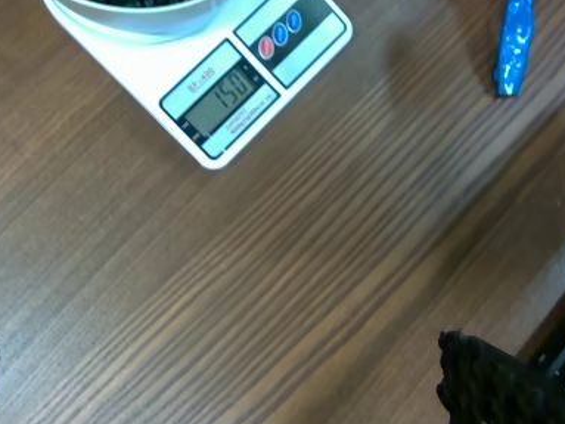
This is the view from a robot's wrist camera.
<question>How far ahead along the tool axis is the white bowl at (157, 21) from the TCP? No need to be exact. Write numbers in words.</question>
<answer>two hundred eight millimetres</answer>
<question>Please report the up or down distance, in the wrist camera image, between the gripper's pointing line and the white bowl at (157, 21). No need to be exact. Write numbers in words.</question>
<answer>up: thirty-seven millimetres</answer>
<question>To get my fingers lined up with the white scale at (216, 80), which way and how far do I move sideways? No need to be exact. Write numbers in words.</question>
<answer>left: nine millimetres</answer>
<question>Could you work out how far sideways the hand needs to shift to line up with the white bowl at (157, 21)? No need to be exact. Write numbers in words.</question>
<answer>left: forty millimetres</answer>
